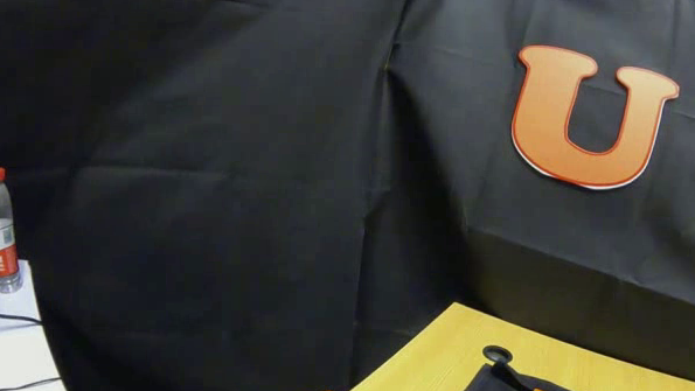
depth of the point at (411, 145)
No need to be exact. The depth is 75 centimeters.
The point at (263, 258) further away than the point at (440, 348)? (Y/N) Y
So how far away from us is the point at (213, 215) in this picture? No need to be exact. It's 68 centimeters away.
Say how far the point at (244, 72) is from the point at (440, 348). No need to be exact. Around 65 centimeters, point to point.
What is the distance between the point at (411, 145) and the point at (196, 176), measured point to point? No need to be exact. Around 43 centimeters.
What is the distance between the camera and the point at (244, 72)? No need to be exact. About 66 centimeters.
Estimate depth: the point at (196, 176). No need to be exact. Close to 66 centimeters.
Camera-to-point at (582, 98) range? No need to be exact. 57 centimeters or so.
